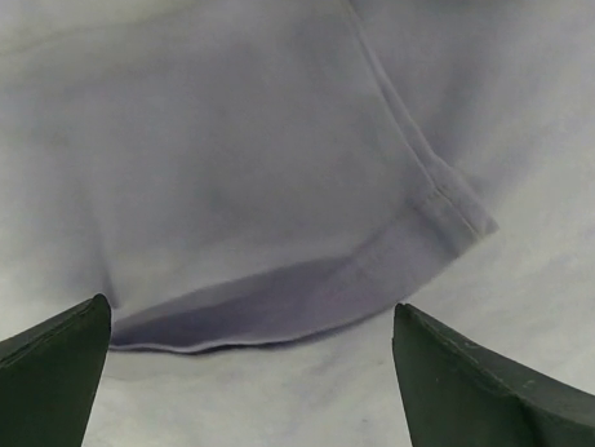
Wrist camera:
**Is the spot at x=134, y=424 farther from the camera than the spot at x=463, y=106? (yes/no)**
yes

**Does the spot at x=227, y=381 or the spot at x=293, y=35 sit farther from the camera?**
I'd go with the spot at x=227, y=381.

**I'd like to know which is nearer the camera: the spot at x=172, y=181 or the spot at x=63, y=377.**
Closer: the spot at x=63, y=377

